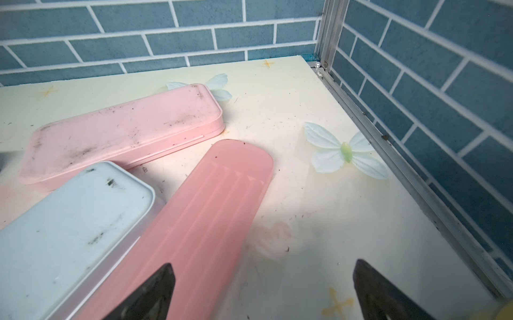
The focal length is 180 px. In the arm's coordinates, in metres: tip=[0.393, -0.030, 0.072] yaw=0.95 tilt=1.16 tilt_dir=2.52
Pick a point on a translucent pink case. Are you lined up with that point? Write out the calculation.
Translucent pink case: at (194, 221)
Going straight down, the gripper lands at: (260, 286)
Gap right in the picture: about -0.059 m
Gap up in the picture: about 0.045 m
Picture right, in the arm's axes = (cos(yaw), sin(yaw)) = (cos(0.95), sin(0.95)) = (0.582, 0.813)
Picture up, in the arm's axes = (-sin(yaw), cos(yaw)) = (-0.813, 0.582)
Move = gap right * picture right + gap up * picture up = -0.059 * (0.582, 0.813) + 0.045 * (-0.813, 0.582) = (-0.071, -0.022) m
Target = tip + move = (0.393, -0.030) + (-0.071, -0.022) = (0.322, -0.052) m
Distance to move = sqrt((-0.071)^2 + (-0.022)^2) = 0.074 m
Lined up (within 0.02 m)? 0.074 >= 0.02, so no
